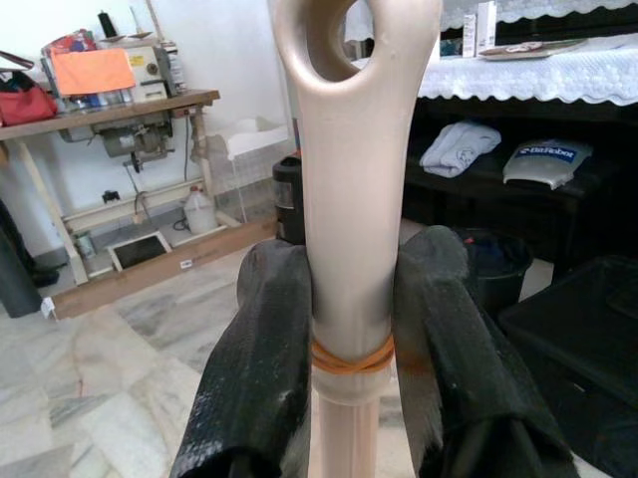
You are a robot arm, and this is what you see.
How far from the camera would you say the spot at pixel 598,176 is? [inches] About 39.7 inches from the camera.
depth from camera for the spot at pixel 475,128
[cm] 122.9 centimeters from the camera.
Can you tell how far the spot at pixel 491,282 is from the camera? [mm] That's 997 millimeters.
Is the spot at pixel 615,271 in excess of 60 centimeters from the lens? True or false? True
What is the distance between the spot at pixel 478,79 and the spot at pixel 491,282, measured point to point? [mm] Close to 572 millimeters.
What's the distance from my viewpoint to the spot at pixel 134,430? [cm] Looks like 103.5 centimeters.
